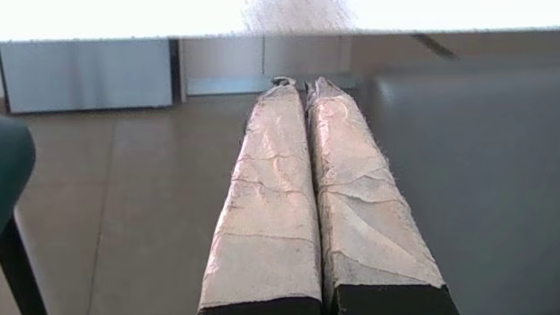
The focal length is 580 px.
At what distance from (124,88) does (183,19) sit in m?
1.86

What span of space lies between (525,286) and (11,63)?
1.96 meters

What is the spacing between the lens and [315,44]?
232.2cm

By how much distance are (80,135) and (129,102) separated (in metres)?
0.25

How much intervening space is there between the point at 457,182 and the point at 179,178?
142.5cm

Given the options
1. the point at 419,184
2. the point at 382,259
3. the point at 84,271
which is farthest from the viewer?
the point at 84,271

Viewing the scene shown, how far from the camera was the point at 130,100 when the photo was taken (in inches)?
86.42

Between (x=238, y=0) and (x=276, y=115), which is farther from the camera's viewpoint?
(x=238, y=0)

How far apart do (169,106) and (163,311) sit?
1.13m

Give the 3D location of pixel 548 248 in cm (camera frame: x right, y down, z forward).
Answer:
(23.6, 8.0, 52.4)

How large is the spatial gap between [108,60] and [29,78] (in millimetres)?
298

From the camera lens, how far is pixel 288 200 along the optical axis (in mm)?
100

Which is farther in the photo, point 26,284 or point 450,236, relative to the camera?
point 26,284

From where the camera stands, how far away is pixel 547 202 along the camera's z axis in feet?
1.63

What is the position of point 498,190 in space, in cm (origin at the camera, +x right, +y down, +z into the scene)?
(17.6, 2.6, 47.8)

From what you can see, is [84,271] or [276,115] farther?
[84,271]

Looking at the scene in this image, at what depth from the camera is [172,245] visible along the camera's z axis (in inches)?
59.65

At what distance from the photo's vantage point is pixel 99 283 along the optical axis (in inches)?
54.09

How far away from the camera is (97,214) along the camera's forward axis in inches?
63.92

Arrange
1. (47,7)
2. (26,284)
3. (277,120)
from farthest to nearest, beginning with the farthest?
1. (26,284)
2. (47,7)
3. (277,120)

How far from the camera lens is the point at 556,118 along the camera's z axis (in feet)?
1.51

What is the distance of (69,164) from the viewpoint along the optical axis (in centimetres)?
186.9

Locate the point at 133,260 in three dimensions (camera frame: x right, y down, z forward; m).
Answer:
(-0.372, 0.258, 1.458)
